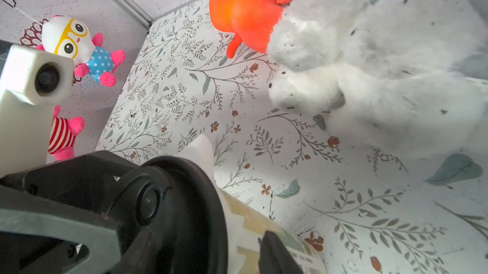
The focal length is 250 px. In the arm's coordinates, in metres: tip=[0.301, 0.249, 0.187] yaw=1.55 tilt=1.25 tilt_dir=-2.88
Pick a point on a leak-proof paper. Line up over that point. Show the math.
Leak-proof paper: pixel (239, 245)
Where the gripper would land: (214, 248)
Offset right in the picture ≈ 0.002 m
Offset up in the picture ≈ 0.003 m
Picture right, in the arm's axes = (cos(yaw), sin(yaw)) = (cos(1.55), sin(1.55)) = (0.021, 1.000)
Picture up, in the arm's axes = (-sin(yaw), cos(yaw)) = (-1.000, 0.021)
Move = offset right × picture right + offset up × picture up = 0.002 × (0.021, 1.000) + 0.003 × (-1.000, 0.021) = (-0.003, 0.002) m
Goal = tip + move = (0.301, 0.249) + (-0.003, 0.002) = (0.298, 0.251) m
Distance to move = √((-0.003)² + 0.002²) = 0.004 m
Lined up to begin with (within 0.02 m)? 0.004 < 0.02, so yes
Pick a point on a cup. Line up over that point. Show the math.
Cup: pixel (309, 256)
Where the gripper would land: (214, 248)
Offset right in the picture ≈ -0.014 m (measured in the arm's xy plane; from this camera angle, the point appears right of the landing spot)
Offset up in the picture ≈ 0.017 m (measured in the arm's xy plane; from this camera angle, the point appears below the landing spot)
Picture right, in the arm's axes = (cos(yaw), sin(yaw)) = (cos(1.55), sin(1.55)) = (0.021, 1.000)
Picture up, in the arm's axes = (-sin(yaw), cos(yaw)) = (-1.000, 0.021)
Move = offset right × picture right + offset up × picture up = -0.014 × (0.021, 1.000) + 0.017 × (-1.000, 0.021) = (-0.017, -0.014) m
Goal = tip + move = (0.301, 0.249) + (-0.017, -0.014) = (0.284, 0.235) m
Distance to move = √((-0.017)² + (-0.014)²) = 0.022 m
Lined up to begin with (within 0.02 m)? 0.022 ≥ 0.02, so no
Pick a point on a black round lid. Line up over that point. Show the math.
Black round lid: pixel (193, 225)
Where the gripper would land: (214, 248)
Offset right in the picture ≈ -0.007 m
Offset up in the picture ≈ 0.009 m
Picture right, in the arm's axes = (cos(yaw), sin(yaw)) = (cos(1.55), sin(1.55)) = (0.021, 1.000)
Picture up, in the arm's axes = (-sin(yaw), cos(yaw)) = (-1.000, 0.021)
Move = offset right × picture right + offset up × picture up = -0.007 × (0.021, 1.000) + 0.009 × (-1.000, 0.021) = (-0.009, -0.007) m
Goal = tip + move = (0.301, 0.249) + (-0.009, -0.007) = (0.292, 0.242) m
Distance to move = √((-0.009)² + (-0.007)²) = 0.011 m
Lined up to begin with (within 0.02 m)? 0.011 < 0.02, so yes
